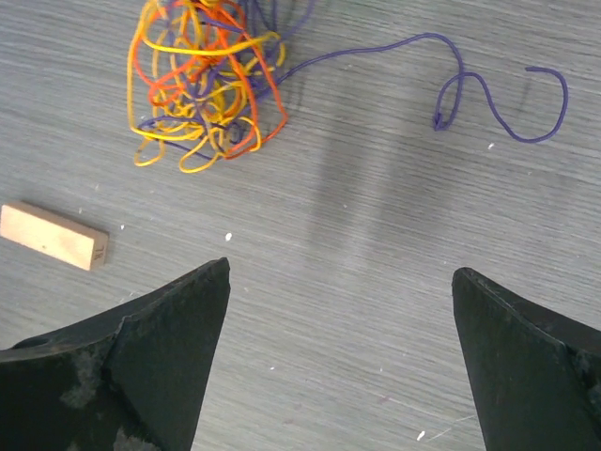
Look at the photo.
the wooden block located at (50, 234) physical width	2.9cm
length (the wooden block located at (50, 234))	7.8cm
